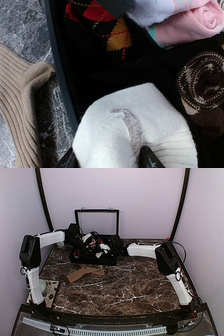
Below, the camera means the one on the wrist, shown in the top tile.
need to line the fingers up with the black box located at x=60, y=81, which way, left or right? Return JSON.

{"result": "left"}

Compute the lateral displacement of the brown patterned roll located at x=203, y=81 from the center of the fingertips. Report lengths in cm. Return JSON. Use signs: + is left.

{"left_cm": -6.0}

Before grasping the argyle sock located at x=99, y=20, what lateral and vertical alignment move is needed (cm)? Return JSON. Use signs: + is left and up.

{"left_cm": 0.9, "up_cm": 7.6}

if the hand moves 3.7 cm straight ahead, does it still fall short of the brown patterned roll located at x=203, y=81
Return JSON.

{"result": false}

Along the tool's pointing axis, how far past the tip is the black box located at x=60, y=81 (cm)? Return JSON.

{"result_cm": 2.7}

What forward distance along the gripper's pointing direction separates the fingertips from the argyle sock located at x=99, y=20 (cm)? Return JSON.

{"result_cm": 8.1}

